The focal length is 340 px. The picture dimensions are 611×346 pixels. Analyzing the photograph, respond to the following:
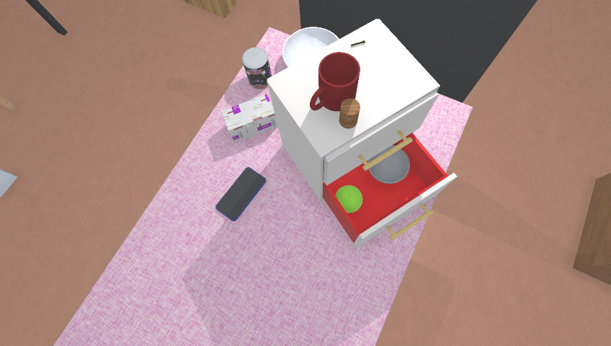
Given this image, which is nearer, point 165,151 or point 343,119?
point 343,119

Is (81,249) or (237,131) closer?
(237,131)

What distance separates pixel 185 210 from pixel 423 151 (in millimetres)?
645

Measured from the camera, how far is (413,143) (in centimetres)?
86.9

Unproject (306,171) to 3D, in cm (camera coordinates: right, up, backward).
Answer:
(0.3, 0.3, -87.6)

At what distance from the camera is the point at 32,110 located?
2.083 metres

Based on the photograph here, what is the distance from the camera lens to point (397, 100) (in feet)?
2.212

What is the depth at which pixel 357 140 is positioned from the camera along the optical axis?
2.156 ft

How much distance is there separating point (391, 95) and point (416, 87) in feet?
0.176

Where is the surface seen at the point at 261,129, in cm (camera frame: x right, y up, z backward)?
(-12.7, 12.7, -100.0)

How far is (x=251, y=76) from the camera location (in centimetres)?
100.5

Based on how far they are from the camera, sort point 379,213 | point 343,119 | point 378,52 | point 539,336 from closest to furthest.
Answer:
point 343,119, point 378,52, point 379,213, point 539,336

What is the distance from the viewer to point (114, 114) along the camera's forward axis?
2049 mm

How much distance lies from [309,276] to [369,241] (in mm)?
179

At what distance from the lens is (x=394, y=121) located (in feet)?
2.193

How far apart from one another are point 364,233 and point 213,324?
438mm

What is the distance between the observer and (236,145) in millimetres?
1006
